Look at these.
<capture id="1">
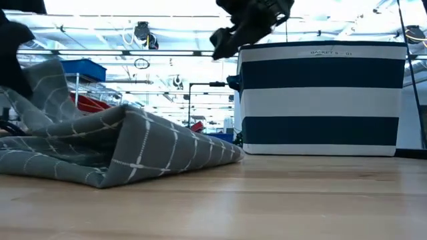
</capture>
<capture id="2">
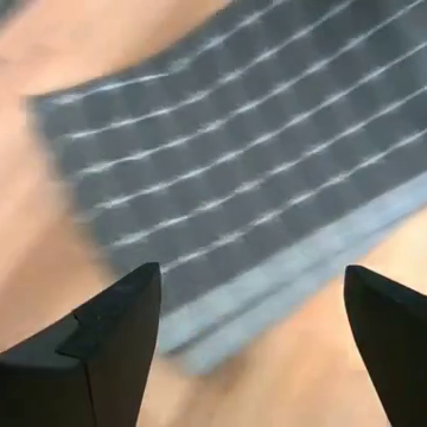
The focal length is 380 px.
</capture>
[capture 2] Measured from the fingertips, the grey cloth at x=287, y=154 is 235mm away.
